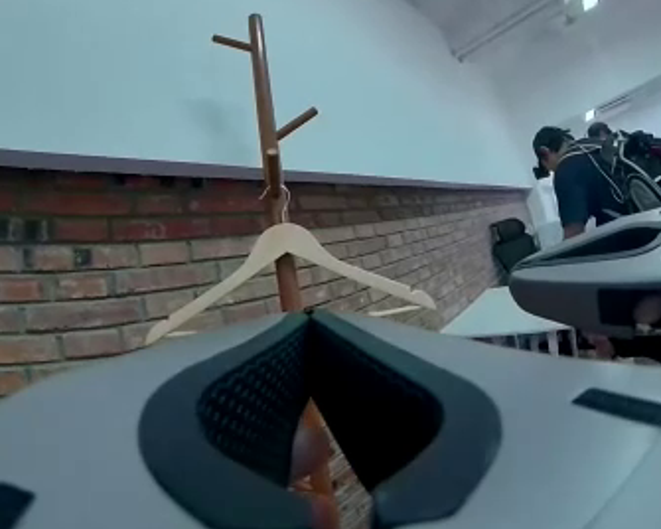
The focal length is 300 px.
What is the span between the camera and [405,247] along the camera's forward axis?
4.230 feet

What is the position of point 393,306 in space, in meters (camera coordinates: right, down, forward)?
(0.237, 0.164, 1.162)

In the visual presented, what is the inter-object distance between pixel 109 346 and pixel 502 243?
2378 millimetres

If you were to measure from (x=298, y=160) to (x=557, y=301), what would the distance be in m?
0.72

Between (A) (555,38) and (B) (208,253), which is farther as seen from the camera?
(A) (555,38)

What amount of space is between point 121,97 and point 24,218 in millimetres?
317

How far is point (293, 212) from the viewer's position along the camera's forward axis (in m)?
0.89

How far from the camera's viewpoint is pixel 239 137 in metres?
0.63

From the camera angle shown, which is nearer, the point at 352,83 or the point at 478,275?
the point at 352,83

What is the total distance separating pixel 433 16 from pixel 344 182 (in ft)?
8.56

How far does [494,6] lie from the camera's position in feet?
7.28

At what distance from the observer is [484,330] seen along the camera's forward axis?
1.27 meters

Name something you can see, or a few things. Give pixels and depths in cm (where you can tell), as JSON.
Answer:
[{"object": "hanger", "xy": [283, 241]}, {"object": "rack", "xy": [261, 115], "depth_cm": 46.9}]

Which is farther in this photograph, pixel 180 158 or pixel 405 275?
pixel 405 275

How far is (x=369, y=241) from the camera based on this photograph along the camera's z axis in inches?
44.46

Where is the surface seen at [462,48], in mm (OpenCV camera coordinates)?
(1415, -2066, 2359)

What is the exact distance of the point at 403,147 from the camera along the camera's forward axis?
116.5cm

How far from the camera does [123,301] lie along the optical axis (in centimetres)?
55.4
